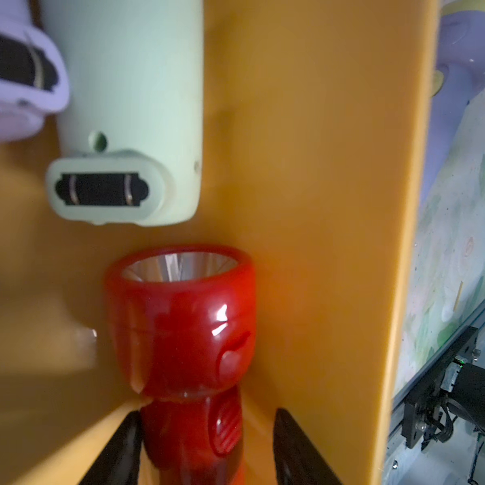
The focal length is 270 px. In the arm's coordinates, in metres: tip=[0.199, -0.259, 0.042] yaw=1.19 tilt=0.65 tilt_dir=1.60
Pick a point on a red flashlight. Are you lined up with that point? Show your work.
Red flashlight: at (204, 319)
Going straight down, the gripper lands at: (208, 413)
Error right in the image: about -0.013 m
Error up in the image: about 0.042 m
Image right, in the arm's axes = (cos(yaw), sin(yaw)) = (cos(1.19), sin(1.19)) = (0.372, 0.928)
Image up, in the arm's axes = (-sin(yaw), cos(yaw)) = (-0.928, 0.372)
Move = error right * image right + error up * image up = -0.013 * (0.372, 0.928) + 0.042 * (-0.928, 0.372) = (-0.044, 0.004) m
New position = tip + move = (0.199, -0.259) + (-0.044, 0.004) = (0.155, -0.255) m
Length of the move = sqrt((-0.044)^2 + 0.004^2) = 0.044 m
Lined up (within 0.02 m)? 0.044 >= 0.02, so no
